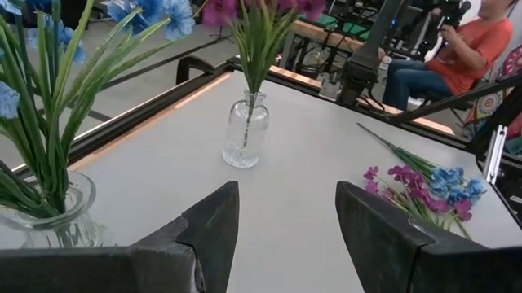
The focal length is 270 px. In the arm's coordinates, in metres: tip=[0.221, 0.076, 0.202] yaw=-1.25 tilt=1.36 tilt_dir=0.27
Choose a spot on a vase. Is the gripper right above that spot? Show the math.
Vase: at (249, 118)
Where the gripper would land: below the picture
Error right in the picture ≈ -0.008 m
Error up in the picture ≈ 0.285 m
Picture right, in the arm's axes = (cos(yaw), sin(yaw)) = (cos(-1.25), sin(-1.25)) = (0.315, -0.949)
Picture up, in the arm's axes = (-sin(yaw), cos(yaw)) = (0.949, 0.315)
Move = error right * picture right + error up * picture up = -0.008 * (0.315, -0.949) + 0.285 * (0.949, 0.315) = (0.268, 0.097) m
Target = tip + move = (0.221, 0.076) + (0.268, 0.097) = (0.489, 0.173) m
Distance to move = sqrt(0.268^2 + 0.097^2) = 0.285 m
Lined up (within 0.02 m)? 0.285 >= 0.02, so no
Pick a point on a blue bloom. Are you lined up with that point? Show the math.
Blue bloom: at (10, 96)
Where the gripper would land: below the picture
Error right in the picture ≈ -0.139 m
Error up in the picture ≈ 0.040 m
Picture right, in the arm's axes = (cos(yaw), sin(yaw)) = (cos(-1.25), sin(-1.25)) = (0.315, -0.949)
Picture up, in the arm's axes = (-sin(yaw), cos(yaw)) = (0.949, 0.315)
Move = error right * picture right + error up * picture up = -0.139 * (0.315, -0.949) + 0.040 * (0.949, 0.315) = (-0.006, 0.145) m
Target = tip + move = (0.221, 0.076) + (-0.006, 0.145) = (0.215, 0.221) m
Distance to move = sqrt((-0.006)^2 + 0.145^2) = 0.145 m
Lined up (within 0.02 m)? 0.145 >= 0.02, so no
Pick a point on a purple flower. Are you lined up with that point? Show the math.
Purple flower: at (372, 171)
Where the gripper would land: below the picture
Error right in the picture ≈ 0.248 m
Error up in the picture ≈ 0.325 m
Picture right, in the arm's axes = (cos(yaw), sin(yaw)) = (cos(-1.25), sin(-1.25)) = (0.315, -0.949)
Picture up, in the arm's axes = (-sin(yaw), cos(yaw)) = (0.949, 0.315)
Move = error right * picture right + error up * picture up = 0.248 * (0.315, -0.949) + 0.325 * (0.949, 0.315) = (0.387, -0.133) m
Target = tip + move = (0.221, 0.076) + (0.387, -0.133) = (0.608, -0.057) m
Distance to move = sqrt(0.387^2 + (-0.133)^2) = 0.409 m
Lined up (within 0.02 m)? 0.409 >= 0.02, so no
